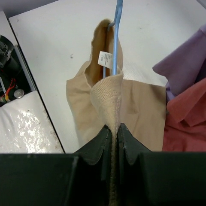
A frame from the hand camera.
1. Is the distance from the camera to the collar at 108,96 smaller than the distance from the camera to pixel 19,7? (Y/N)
Y
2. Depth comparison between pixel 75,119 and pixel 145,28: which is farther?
pixel 145,28
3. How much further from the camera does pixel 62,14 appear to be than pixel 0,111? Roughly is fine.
around 6 inches
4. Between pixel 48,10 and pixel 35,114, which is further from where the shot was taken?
pixel 48,10
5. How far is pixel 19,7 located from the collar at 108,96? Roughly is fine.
around 29 inches
